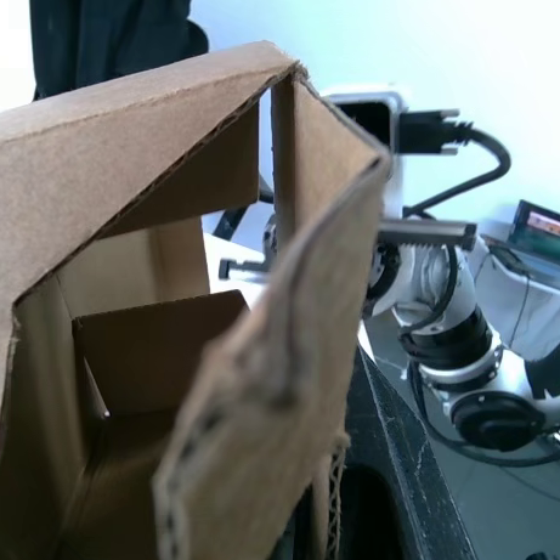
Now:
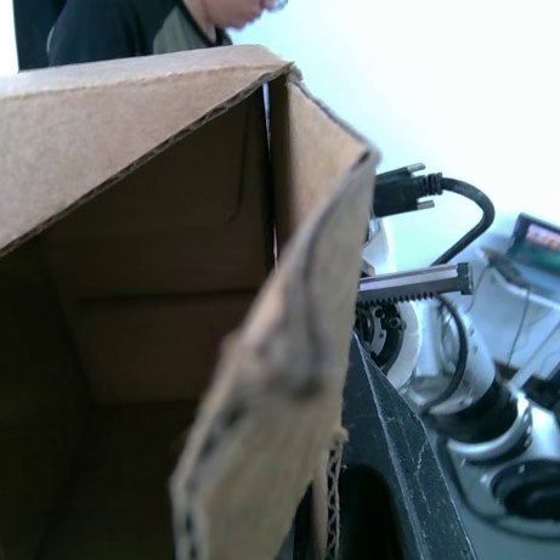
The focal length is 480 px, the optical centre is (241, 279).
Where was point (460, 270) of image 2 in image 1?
moved
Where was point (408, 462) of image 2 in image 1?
on the gripper
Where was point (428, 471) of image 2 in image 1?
on the gripper
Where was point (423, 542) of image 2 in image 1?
on the gripper
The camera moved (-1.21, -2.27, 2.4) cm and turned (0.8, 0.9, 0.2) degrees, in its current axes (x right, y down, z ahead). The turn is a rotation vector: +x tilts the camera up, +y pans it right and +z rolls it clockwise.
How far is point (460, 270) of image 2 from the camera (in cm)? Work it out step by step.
In image 1: it moved, so can't triangulate
Depth by eye ≈ 18.6 cm
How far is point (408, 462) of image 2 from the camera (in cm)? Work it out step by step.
In image 1: it moves with the camera, so can't triangulate
Depth by eye ≈ 6.8 cm
